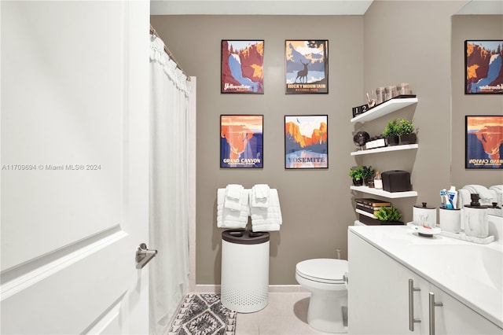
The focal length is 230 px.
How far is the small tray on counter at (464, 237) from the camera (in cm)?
104.4
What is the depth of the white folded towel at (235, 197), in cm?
209.2
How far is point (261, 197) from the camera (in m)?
2.11
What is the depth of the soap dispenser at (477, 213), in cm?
103.2
